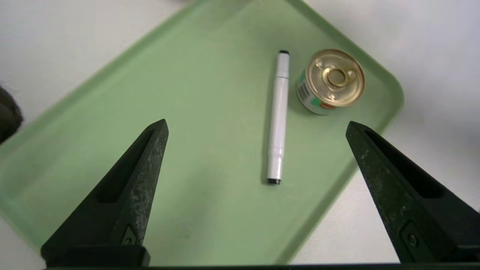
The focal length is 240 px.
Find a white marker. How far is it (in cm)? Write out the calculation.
Position in the image: (278, 116)
Endpoints: (273, 183), (283, 50)
Span in pixels = √((283 - 273)² + (183 - 50)²) = 133 px
Actual span ≈ 15.0 cm
Depth = focal length × actual span / span in pixels = 240 × 15.0 / 133 = 27.1 cm
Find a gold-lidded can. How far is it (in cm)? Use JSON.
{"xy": [332, 80], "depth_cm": 25.2}
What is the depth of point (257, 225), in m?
0.238
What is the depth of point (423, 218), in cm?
7.1
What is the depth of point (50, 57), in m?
0.262
